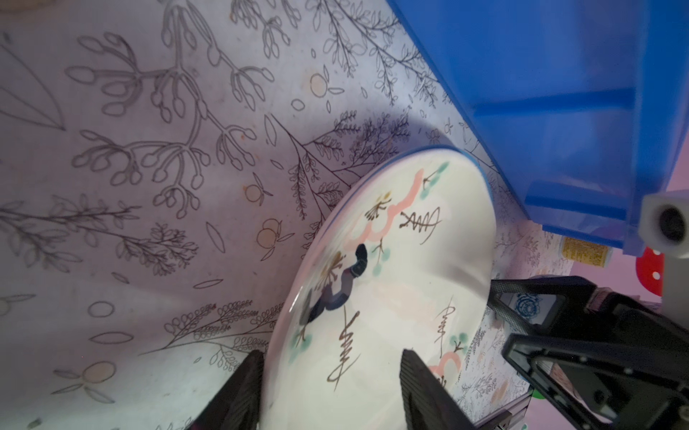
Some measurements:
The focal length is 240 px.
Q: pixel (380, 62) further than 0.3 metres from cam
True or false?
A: False
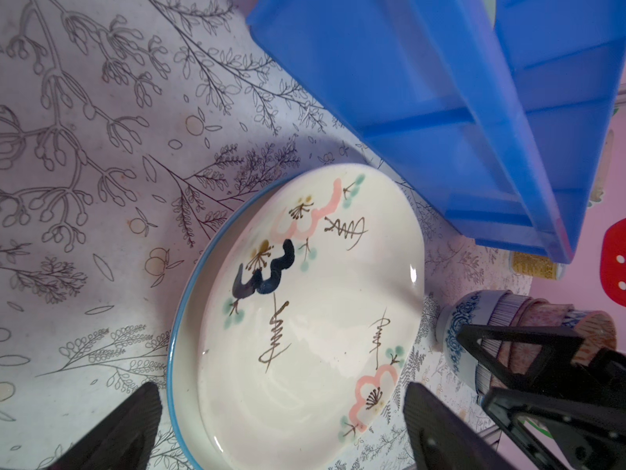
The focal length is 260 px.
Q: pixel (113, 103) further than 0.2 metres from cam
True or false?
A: False
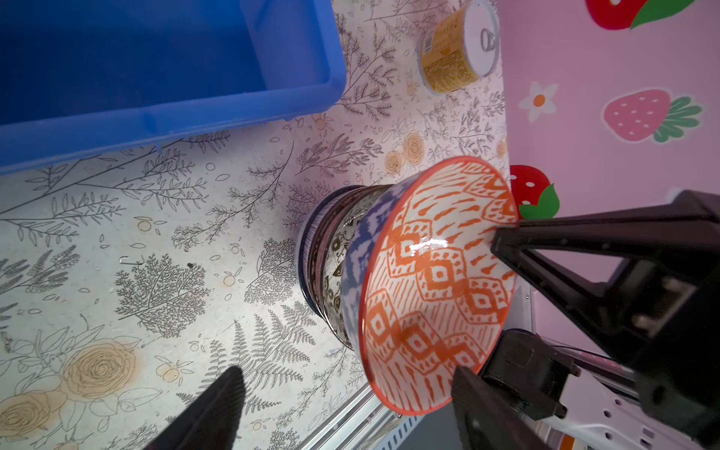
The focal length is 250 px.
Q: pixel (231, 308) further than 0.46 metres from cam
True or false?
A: False
